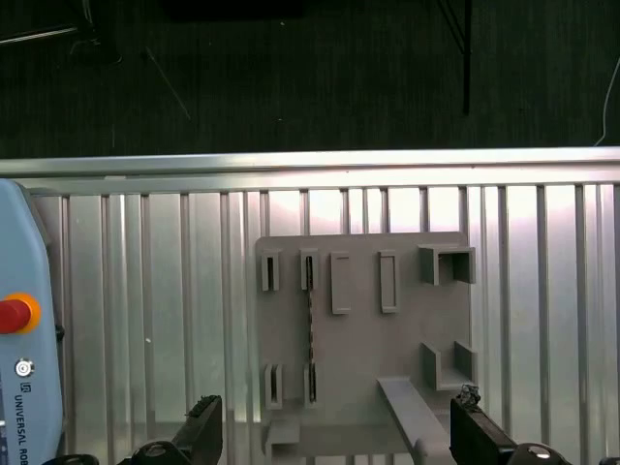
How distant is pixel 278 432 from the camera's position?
34.8cm

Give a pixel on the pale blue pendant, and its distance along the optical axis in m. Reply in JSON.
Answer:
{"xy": [24, 253], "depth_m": 0.342}

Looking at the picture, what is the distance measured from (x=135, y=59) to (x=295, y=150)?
594 millimetres

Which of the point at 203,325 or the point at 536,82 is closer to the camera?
the point at 203,325

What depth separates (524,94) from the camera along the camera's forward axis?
122.0cm

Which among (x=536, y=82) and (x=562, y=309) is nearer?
(x=562, y=309)

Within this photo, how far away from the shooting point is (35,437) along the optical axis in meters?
0.34

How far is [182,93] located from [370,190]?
1035 millimetres

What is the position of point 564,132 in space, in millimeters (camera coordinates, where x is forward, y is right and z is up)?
(1217, 816, 335)

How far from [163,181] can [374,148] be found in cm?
92.9

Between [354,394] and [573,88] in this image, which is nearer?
[354,394]

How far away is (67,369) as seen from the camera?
0.38 m

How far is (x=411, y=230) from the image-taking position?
1.252 feet

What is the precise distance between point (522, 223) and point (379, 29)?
1.06 m

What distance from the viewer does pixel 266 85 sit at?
1.21 metres

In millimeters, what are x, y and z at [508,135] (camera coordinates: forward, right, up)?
(1215, 633, 324)

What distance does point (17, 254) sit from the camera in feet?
1.12

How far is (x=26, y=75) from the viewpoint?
1.21m
